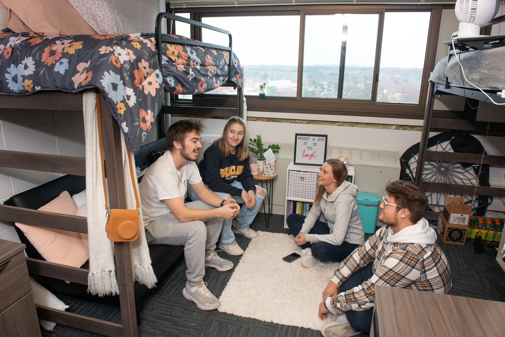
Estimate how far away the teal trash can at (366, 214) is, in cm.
297.1
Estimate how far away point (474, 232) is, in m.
2.87
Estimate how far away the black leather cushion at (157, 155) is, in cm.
307.8
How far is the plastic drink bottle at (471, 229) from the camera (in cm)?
289.8
